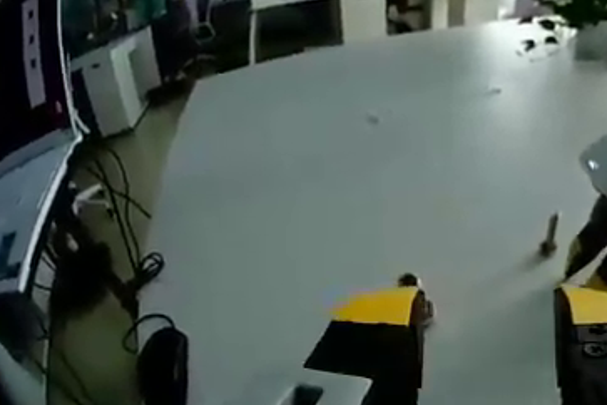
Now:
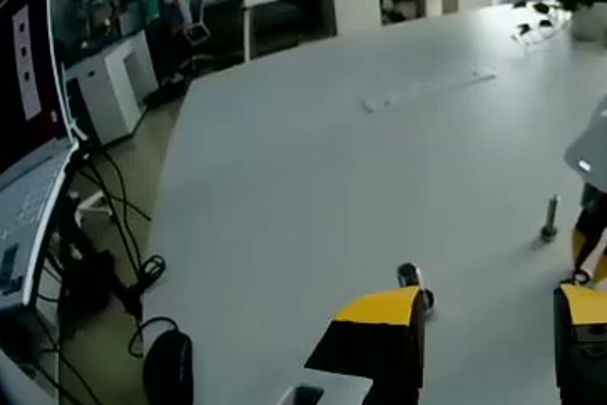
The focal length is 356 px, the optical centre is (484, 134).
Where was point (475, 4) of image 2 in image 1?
[481, 17]
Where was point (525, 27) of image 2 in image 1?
[531, 43]
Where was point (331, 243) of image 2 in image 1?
[332, 249]
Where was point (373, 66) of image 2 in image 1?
[379, 75]
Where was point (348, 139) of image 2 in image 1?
[352, 147]
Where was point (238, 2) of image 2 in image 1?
[245, 4]
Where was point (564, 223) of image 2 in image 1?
[564, 239]
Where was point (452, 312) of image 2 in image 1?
[451, 321]
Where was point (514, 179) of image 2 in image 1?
[515, 194]
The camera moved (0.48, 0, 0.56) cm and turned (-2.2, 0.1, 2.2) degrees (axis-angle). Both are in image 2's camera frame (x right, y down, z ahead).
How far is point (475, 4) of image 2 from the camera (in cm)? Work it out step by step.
Match in image 1: (481, 17)
Lens distortion: too large to triangulate
Depth ≈ 333.7 cm
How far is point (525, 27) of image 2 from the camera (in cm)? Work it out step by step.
Match in image 1: (531, 43)
Lens distortion: small
With the camera's turn undone = (531, 43) rotated by (2.2, -0.1, -2.2) degrees = (527, 27)
Shift in x = 527 − 525 = 2 px, too small to triangulate
Depth ≈ 97.1 cm
